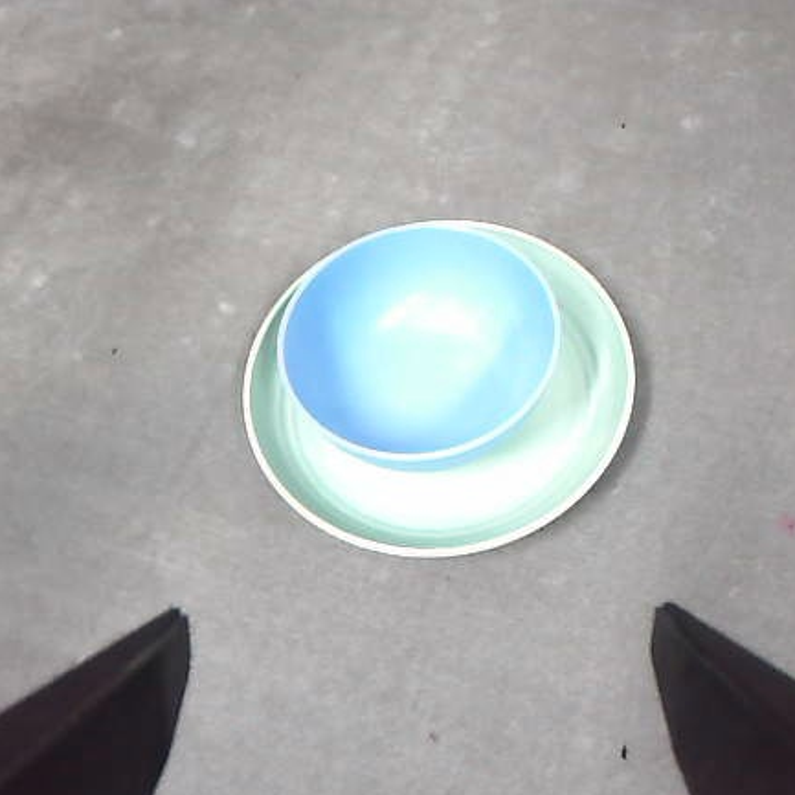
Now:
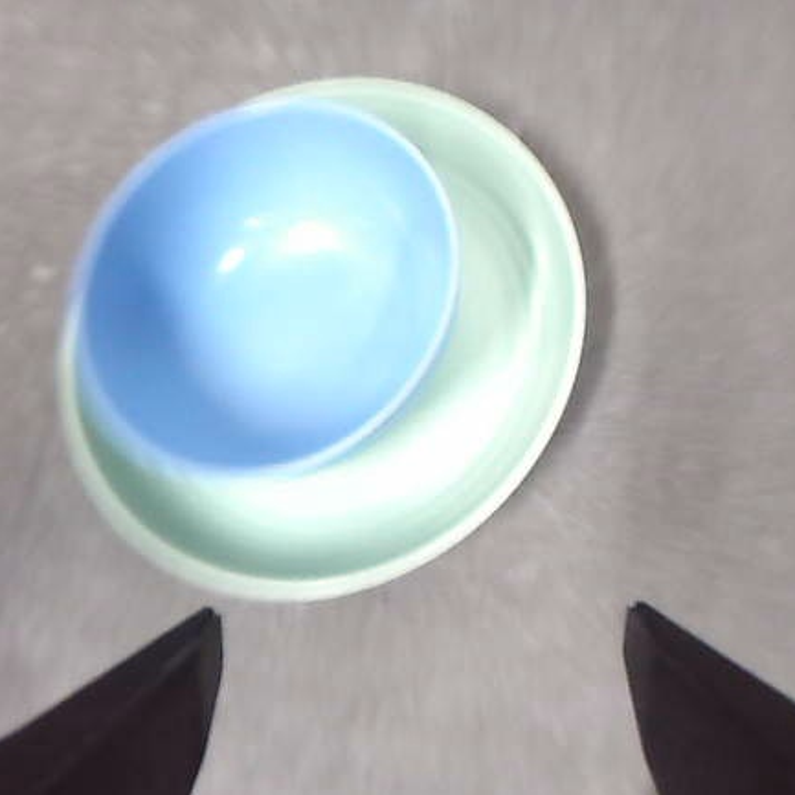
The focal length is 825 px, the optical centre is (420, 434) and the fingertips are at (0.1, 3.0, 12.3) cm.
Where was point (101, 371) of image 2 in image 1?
[290, 373]
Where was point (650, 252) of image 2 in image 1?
[679, 382]
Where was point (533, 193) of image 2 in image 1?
[607, 324]
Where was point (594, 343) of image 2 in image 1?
[630, 434]
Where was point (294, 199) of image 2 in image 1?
[445, 290]
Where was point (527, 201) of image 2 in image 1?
[601, 328]
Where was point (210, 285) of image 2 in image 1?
[369, 333]
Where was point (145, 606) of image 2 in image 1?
[263, 554]
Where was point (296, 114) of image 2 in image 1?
[459, 236]
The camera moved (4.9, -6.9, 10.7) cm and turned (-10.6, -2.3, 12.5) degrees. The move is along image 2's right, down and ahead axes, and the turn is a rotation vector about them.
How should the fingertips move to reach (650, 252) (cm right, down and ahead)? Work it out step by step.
Match in image 1: (679, 382)
Lens distortion: small
With the camera's turn undone = (679, 382) rotated by (10.6, 2.3, -12.5) degrees = (690, 162)
Disparity in y = 162 - 252 = -90 px
Pixels from centre = 162 - 434 = -272 px
Depth = (focal length · move down - pixels from centre · move ahead) / disparity = (825 · (-6.9) - (-272) · 10.7) / (-90) = (-5692.5 - (-2910.4)) / (-90) = -2782.1 / (-90) = 30.9 cm
Right of the camera = (x - centre x) · depth / focal length = (650 - 420) · 30.9 / 825 = 8.6 cm
Down from the camera = (y - centre y) · depth / focal length = (252 - 434) · 30.9 / 825 = -6.8 cm
From the fingertips = (right, down, depth) - fingertips = (8.6, -6.8, 30.9) - (0.1, 3.0, 12.3) = (8.5, -9.8, 18.6) cm
Between the fingers? no
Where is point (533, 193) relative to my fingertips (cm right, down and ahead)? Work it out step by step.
Match in image 1: (607, 324)
Lens distortion: small
With the camera's turn undone = (607, 324) rotated by (10.6, 2.3, -12.5) degrees = (605, 117)
Disparity in y = 117 - 193 = -76 px
Pixels from centre = 117 - 434 = -317 px
Depth = (focal length · move down - pixels from centre · move ahead) / disparity = (825 · (-6.9) - (-317) · 10.7) / (-76) = (-5692.5 - (-3391.9)) / (-76) = -2300.6 / (-76) = 30.3 cm
Right of the camera = (x - centre x) · depth / focal length = (533 - 420) · 30.3 / 825 = 4.2 cm
Down from the camera = (y - centre y) · depth / focal length = (193 - 434) · 30.3 / 825 = -8.9 cm
From the fingertips = (right, down, depth) - fingertips = (4.2, -8.9, 30.3) - (0.1, 3.0, 12.3) = (4.1, -11.9, 18.0) cm
Between the fingers? no
